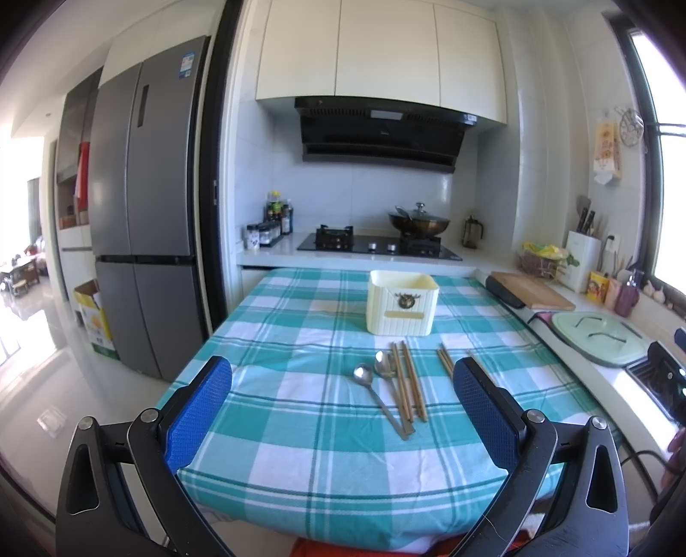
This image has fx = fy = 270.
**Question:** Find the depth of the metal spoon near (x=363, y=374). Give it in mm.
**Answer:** About 461 mm.

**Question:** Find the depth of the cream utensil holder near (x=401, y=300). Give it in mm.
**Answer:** About 591 mm.

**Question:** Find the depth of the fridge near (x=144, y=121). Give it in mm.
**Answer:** About 799 mm.

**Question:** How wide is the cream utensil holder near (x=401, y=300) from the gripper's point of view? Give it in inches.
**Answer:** About 6 in.

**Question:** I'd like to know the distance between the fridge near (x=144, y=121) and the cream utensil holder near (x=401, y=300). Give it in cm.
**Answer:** About 134 cm.

